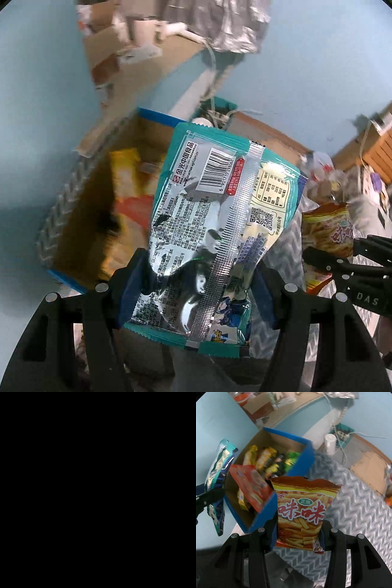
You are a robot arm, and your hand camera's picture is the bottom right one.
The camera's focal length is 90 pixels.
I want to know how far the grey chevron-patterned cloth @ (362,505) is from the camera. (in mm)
236 millimeters.

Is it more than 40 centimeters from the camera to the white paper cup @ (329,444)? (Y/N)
Y.

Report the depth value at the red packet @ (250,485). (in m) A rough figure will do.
0.22 meters.

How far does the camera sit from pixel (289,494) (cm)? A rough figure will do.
8 centimeters.

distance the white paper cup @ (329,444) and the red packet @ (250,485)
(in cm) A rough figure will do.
87 centimeters.

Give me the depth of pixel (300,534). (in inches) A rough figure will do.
3 inches.

